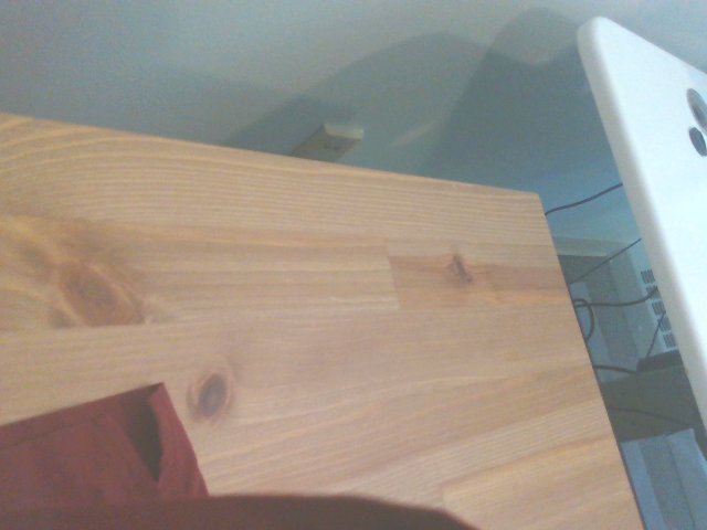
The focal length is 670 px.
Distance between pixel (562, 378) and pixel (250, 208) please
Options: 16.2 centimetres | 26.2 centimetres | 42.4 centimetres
26.2 centimetres
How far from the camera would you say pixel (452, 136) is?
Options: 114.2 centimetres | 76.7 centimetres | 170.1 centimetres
114.2 centimetres
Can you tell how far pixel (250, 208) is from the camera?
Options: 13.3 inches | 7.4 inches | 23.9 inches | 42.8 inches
13.3 inches
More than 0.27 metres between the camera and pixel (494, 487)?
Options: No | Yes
Yes
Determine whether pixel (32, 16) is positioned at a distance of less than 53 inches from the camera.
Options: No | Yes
Yes
